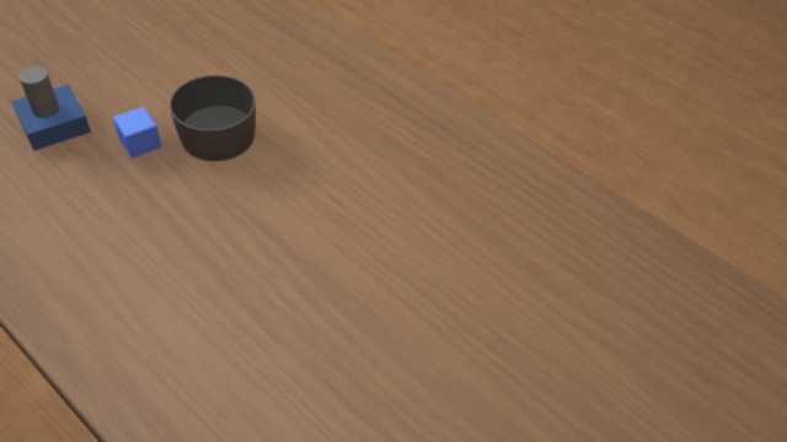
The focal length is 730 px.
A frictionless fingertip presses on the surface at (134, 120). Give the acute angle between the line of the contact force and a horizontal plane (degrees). 90
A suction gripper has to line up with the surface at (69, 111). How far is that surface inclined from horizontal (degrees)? 0
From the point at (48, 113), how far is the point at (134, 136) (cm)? 10
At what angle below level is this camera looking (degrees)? 50
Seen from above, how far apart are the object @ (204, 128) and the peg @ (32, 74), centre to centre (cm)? 18
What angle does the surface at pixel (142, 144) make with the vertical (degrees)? 0
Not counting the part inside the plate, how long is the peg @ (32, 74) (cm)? 5
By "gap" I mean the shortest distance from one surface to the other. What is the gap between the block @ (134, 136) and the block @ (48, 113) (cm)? 3
